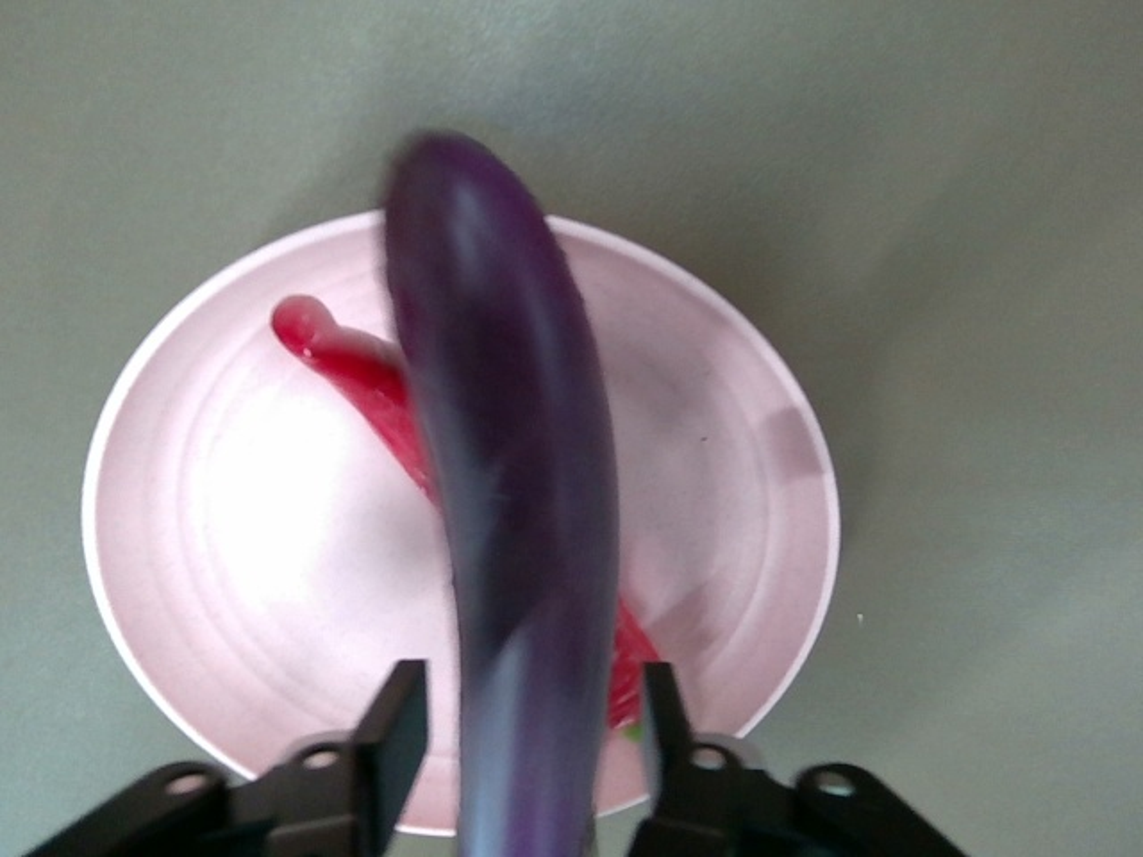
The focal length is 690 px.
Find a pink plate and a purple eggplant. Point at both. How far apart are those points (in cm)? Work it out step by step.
Pink plate: pixel (268, 561), depth: about 20.4 cm
Purple eggplant: pixel (493, 331), depth: about 12.2 cm
Gap across the image: about 9.5 cm
Depth gap = 20.4 - 12.2 = 8.2 cm
Total distance = sqrt(gap across the image^2 + depth gap^2) = sqrt(9.5^2 + 8.2^2) = 12.5 cm
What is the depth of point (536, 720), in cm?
13.5
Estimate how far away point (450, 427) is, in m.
0.129
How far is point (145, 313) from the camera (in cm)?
17.8
